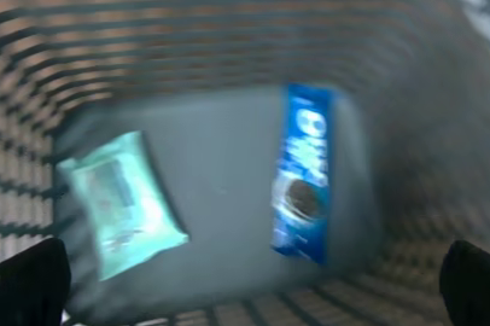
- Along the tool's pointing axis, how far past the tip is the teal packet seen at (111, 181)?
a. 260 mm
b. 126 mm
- a.
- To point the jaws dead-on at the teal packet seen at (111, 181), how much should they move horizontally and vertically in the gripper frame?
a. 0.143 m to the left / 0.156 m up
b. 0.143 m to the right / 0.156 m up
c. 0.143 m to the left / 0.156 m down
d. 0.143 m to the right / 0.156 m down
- c.
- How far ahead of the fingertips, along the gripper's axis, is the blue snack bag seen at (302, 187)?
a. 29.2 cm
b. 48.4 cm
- a.
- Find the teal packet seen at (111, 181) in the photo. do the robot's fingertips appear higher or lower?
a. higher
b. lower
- b.
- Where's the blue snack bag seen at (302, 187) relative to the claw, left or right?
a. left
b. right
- b.
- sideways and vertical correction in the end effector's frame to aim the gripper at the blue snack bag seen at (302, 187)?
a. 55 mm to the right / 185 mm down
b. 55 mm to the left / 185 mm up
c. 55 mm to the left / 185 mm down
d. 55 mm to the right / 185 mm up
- a.
